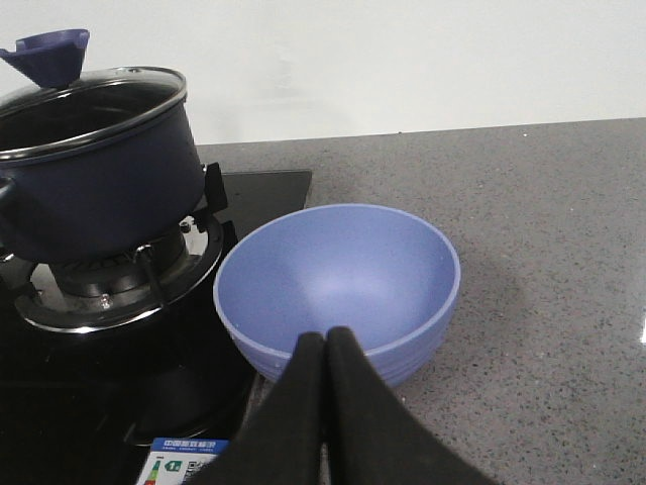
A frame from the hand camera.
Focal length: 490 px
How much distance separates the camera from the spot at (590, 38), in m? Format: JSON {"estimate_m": 0.580}
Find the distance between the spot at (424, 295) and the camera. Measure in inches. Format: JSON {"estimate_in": 13.4}
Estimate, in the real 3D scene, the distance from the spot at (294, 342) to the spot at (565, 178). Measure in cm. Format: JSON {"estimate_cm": 33.8}
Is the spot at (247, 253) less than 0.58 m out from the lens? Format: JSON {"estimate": true}
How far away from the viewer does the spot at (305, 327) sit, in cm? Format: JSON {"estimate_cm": 35.3}
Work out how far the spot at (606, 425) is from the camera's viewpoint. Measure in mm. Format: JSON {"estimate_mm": 278}
